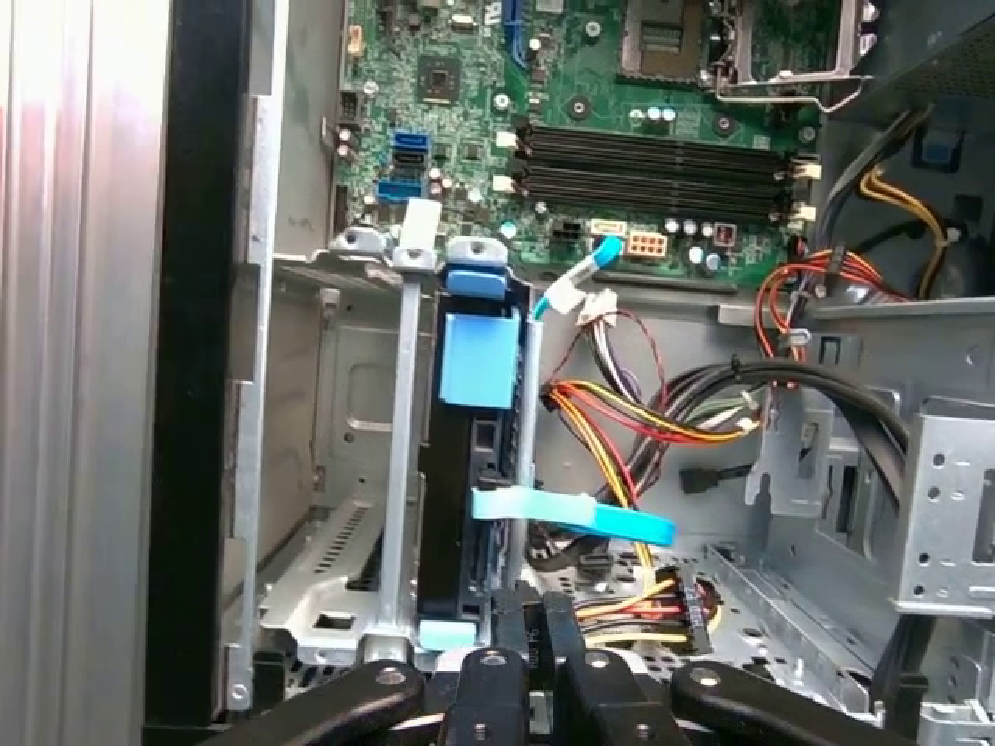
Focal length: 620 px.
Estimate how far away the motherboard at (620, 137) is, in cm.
31.3
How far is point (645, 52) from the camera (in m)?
0.307
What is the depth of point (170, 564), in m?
0.164
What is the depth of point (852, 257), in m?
0.286
